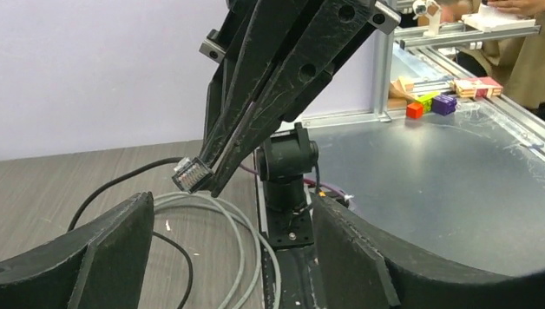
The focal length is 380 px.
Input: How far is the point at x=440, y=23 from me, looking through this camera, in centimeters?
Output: 134.9
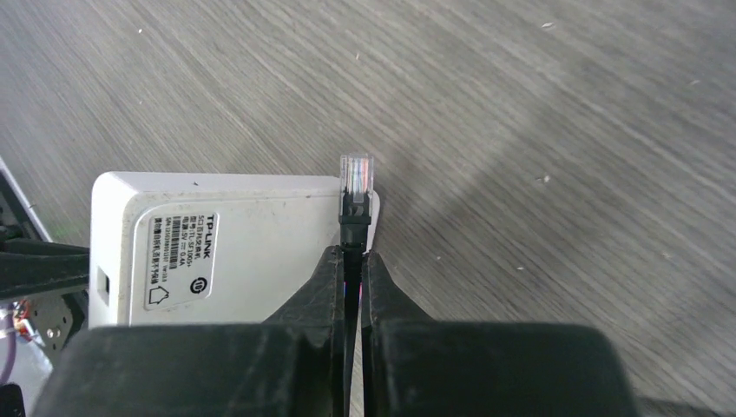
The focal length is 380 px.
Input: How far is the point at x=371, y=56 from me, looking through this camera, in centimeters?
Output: 16.5
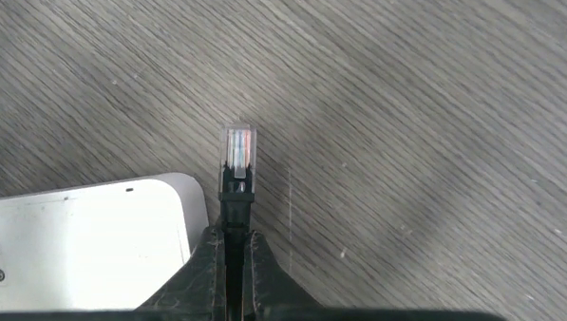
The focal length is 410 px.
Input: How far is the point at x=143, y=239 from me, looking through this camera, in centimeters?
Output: 13.3
